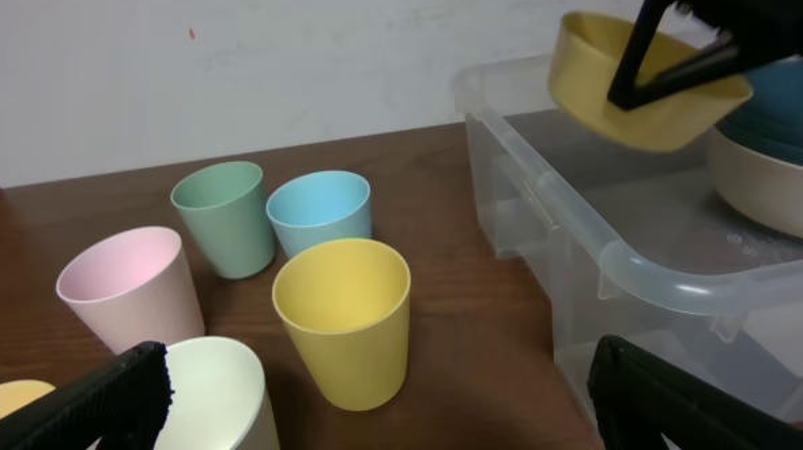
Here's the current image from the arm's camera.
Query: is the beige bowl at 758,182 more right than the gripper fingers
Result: yes
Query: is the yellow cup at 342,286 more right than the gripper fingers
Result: no
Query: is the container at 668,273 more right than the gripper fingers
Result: yes
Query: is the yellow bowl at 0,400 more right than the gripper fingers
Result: no
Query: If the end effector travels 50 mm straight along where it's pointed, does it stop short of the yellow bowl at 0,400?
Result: yes
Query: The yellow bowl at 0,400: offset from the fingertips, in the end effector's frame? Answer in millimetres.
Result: left: 178 mm, down: 105 mm and forward: 77 mm
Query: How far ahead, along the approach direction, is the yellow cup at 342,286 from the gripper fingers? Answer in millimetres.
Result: around 162 mm
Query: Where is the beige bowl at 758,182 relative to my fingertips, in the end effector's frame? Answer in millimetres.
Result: right: 270 mm, down: 47 mm and forward: 211 mm
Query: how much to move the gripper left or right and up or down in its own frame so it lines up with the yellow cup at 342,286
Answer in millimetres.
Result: left: 18 mm and down: 99 mm
